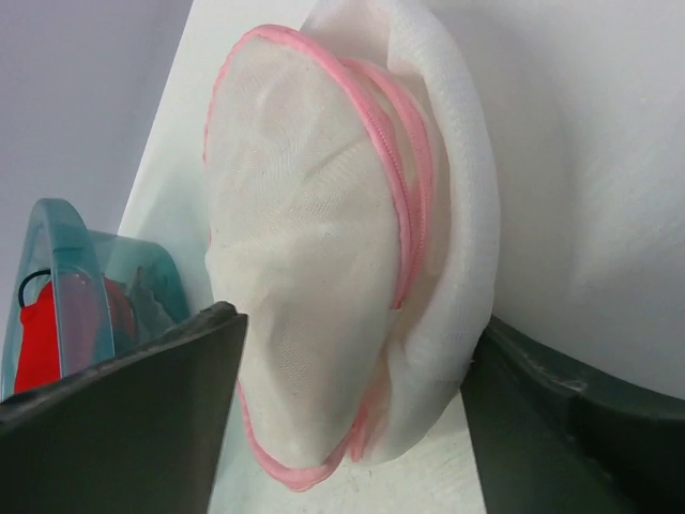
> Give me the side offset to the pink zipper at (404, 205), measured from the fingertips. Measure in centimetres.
1.5 centimetres to the right
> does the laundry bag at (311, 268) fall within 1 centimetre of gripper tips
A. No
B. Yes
A
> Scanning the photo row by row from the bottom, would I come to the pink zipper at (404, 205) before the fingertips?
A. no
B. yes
A
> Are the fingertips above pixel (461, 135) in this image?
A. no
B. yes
A
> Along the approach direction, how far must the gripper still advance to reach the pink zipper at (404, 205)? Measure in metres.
0.006 metres
